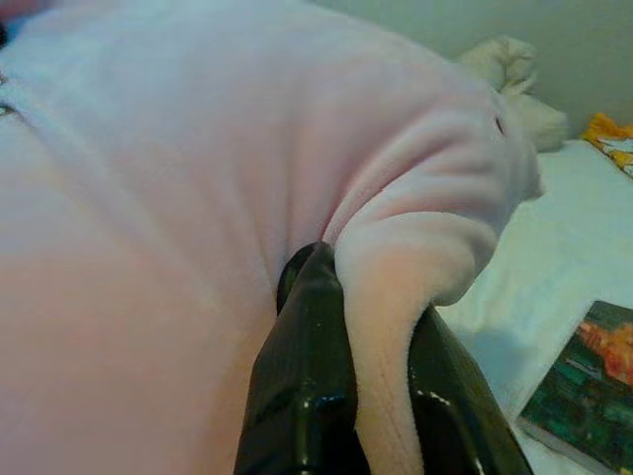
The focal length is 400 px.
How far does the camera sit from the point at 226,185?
10.5 cm

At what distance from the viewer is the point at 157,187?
101 millimetres

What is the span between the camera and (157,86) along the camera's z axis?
11.2 cm

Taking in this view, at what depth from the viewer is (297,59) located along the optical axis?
0.12 metres

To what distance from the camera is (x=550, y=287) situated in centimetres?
49.5

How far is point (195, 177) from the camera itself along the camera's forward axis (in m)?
0.10

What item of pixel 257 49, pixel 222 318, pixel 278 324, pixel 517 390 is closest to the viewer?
pixel 278 324

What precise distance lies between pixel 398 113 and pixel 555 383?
13.21 inches

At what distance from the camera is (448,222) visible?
0.09 m

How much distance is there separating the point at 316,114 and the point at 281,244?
39 millimetres

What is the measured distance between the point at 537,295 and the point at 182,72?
0.49 m

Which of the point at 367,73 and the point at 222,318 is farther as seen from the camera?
the point at 367,73

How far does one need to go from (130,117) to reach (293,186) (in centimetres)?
4.8

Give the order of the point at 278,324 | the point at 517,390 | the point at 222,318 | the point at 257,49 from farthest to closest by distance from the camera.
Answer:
1. the point at 517,390
2. the point at 257,49
3. the point at 222,318
4. the point at 278,324

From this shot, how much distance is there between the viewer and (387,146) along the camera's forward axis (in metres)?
0.11

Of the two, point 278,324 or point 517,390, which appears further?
point 517,390

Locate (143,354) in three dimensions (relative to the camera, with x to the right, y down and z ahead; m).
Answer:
(-0.036, 0.026, 0.085)

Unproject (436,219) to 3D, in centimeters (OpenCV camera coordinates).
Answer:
(2.8, -0.4, 9.2)

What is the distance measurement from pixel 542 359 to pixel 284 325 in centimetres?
39.0

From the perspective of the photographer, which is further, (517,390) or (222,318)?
(517,390)

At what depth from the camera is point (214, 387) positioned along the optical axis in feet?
0.29

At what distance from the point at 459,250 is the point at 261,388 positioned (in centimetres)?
5.2

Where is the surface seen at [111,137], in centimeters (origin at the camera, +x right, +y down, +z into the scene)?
(-5.3, -2.6, 10.5)
